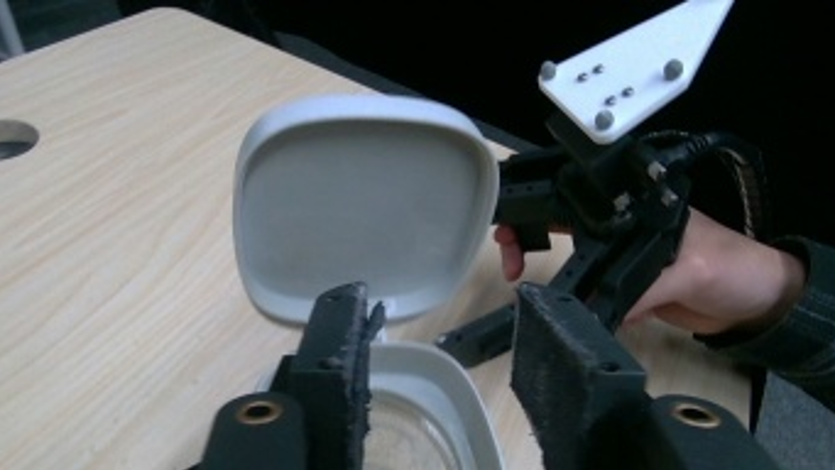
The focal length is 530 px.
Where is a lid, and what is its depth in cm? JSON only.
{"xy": [366, 175], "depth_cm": 14.7}
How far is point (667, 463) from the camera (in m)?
0.064
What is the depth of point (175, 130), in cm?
40.1
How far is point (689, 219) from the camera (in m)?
0.229
